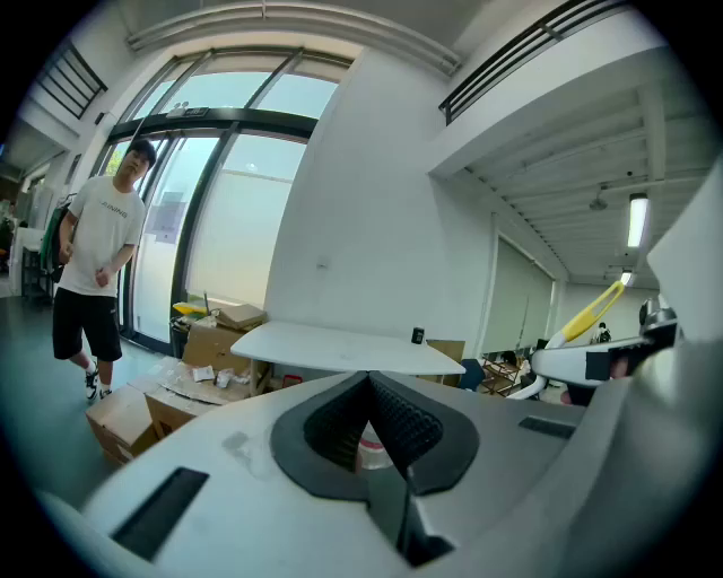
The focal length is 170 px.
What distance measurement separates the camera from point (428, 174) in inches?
57.88

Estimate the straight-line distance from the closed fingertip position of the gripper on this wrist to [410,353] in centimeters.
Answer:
95.4

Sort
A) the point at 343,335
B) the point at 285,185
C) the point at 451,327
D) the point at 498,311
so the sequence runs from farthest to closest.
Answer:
the point at 498,311 → the point at 451,327 → the point at 285,185 → the point at 343,335

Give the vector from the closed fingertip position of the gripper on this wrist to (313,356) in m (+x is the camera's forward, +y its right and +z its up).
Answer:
(0.605, -0.236, -0.249)

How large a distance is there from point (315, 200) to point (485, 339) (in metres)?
2.610

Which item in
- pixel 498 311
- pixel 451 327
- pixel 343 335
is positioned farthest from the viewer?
pixel 498 311

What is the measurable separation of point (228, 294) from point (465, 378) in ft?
8.024

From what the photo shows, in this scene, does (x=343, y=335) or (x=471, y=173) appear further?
(x=471, y=173)

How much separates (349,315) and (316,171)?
1.171 metres

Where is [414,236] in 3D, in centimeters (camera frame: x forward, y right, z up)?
(144.1, 43.4, 46.0)

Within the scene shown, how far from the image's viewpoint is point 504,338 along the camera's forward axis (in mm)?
2254

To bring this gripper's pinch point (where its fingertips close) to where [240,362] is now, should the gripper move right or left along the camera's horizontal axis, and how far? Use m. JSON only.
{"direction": "left", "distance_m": 0.712}

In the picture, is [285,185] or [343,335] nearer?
[343,335]

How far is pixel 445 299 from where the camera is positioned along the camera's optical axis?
5.187 ft

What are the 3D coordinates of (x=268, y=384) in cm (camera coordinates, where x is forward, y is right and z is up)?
(96.0, -64.0, -63.8)

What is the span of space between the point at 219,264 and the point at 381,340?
1.537 metres

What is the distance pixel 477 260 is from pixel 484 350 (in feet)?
4.304

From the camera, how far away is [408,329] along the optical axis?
145.2cm

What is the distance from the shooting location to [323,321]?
1.247 m

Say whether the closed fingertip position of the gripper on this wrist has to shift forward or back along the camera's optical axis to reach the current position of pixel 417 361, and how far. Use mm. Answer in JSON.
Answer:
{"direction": "forward", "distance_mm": 737}

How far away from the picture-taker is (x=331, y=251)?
49.01 inches

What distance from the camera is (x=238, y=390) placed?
0.678 metres

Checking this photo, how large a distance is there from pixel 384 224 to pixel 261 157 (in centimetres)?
142.2

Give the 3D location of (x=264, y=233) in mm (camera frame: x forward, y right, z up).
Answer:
(1353, -886, 493)

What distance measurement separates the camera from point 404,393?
0.078 meters

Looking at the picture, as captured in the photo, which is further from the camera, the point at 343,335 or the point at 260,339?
the point at 343,335

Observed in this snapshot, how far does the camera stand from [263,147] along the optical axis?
1296 millimetres
